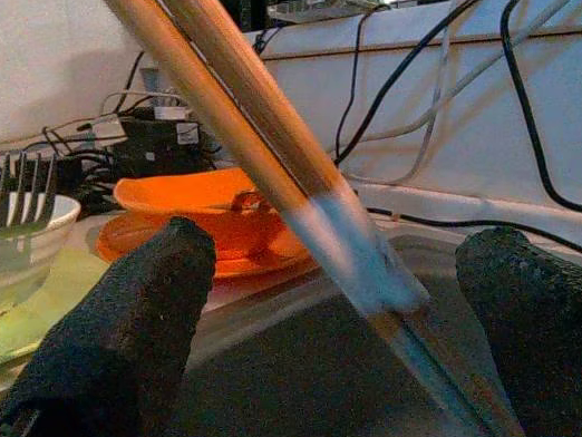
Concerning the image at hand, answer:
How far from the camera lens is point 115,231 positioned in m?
0.426

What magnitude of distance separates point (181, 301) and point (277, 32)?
1.868ft

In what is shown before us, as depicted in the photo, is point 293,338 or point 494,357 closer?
point 494,357

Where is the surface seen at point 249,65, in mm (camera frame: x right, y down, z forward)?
(-8, -29, 86)

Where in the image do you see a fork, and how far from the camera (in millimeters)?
(23,196), 287 millimeters

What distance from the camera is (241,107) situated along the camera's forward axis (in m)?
0.088

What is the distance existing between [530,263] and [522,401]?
2.4cm

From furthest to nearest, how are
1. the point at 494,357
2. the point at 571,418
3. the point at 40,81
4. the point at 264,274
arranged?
the point at 40,81, the point at 264,274, the point at 494,357, the point at 571,418

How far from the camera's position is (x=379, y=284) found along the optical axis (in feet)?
0.321

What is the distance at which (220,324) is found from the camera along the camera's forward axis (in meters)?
0.299

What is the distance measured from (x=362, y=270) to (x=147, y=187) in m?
0.386

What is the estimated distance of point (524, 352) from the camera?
0.256ft

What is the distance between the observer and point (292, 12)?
52.0 cm

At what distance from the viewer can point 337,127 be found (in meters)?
0.554

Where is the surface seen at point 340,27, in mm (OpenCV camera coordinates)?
(58, -223, 516)

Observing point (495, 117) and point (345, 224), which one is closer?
point (345, 224)

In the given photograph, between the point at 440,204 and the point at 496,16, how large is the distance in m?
0.189

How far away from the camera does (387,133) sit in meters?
0.465

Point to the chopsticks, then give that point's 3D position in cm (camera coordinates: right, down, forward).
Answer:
(235, 114), at (-1.1, -2.0, 8.8)
